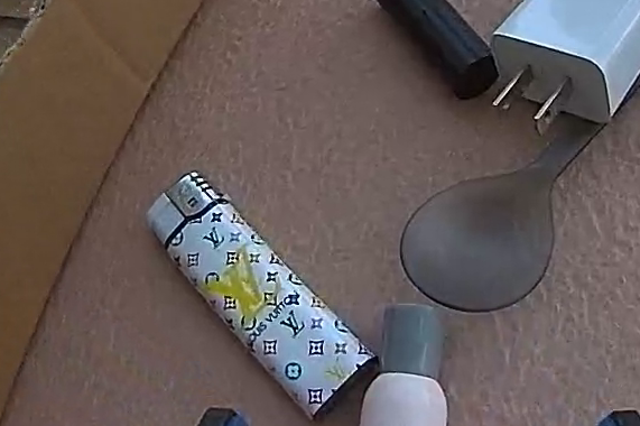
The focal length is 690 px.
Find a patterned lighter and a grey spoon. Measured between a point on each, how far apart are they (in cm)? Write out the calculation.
Patterned lighter: pixel (258, 306), depth ≈ 17.7 cm
Grey spoon: pixel (479, 237), depth ≈ 18.0 cm
Gap in the image plane ≈ 6.0 cm
Depth gap = 18.0 - 17.7 = 0.3 cm
Distance = √(gap in the image plane² + depth gap²) = √(6.0² + 0.3²) = 6.0 cm
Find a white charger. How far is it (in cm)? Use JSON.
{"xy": [585, 30], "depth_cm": 16.9}
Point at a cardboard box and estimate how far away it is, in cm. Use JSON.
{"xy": [103, 70], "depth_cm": 19.2}
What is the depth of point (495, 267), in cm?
17.7
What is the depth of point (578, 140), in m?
0.184
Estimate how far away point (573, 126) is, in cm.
18.6
